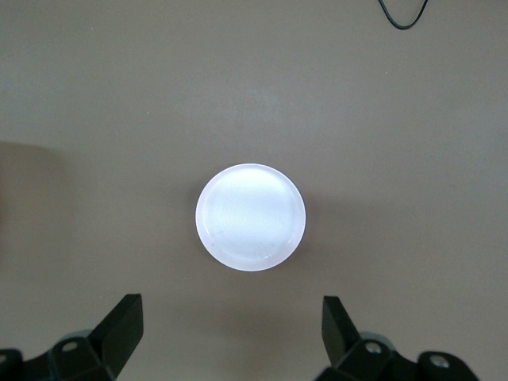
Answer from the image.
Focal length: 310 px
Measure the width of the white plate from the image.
18.5cm, roughly.
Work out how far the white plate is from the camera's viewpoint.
53.2cm.
